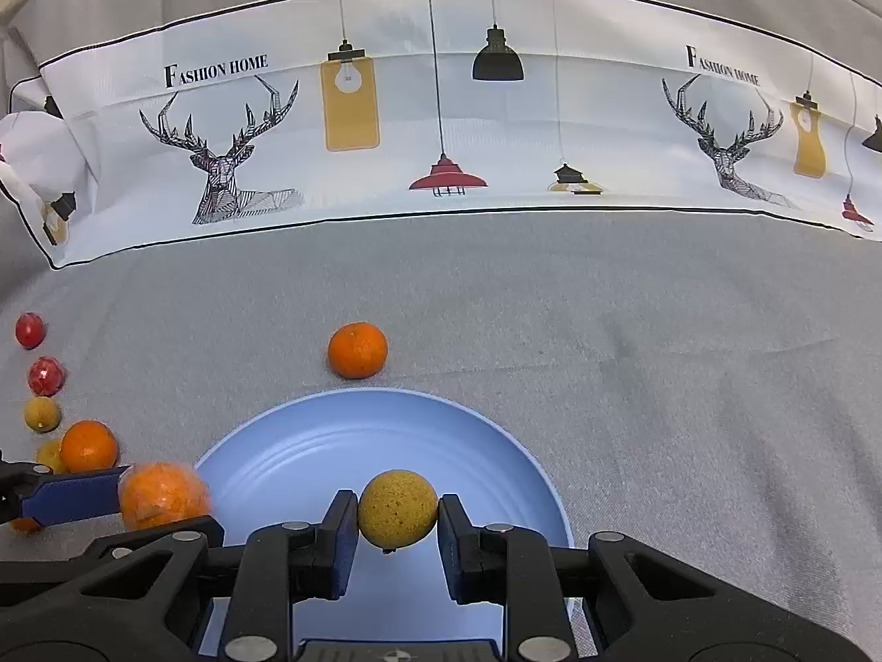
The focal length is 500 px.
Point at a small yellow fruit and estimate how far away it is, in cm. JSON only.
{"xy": [42, 411], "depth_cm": 29.4}
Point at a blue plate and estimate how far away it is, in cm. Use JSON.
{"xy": [283, 465], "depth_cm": 27.2}
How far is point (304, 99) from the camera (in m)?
0.491
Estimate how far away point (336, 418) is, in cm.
28.0
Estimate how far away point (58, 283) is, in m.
0.441
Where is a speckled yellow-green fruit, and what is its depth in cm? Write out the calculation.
Pixel: (398, 505)
Edges: (367, 538), (425, 480)
Span in pixels = sqrt((425 - 367)^2 + (538 - 480)^2) = 82 px
Physical span: about 2.3 cm
Distance from the camera = focal length * physical span / span in pixels = 500 * 2.3 / 82 = 14.0 cm
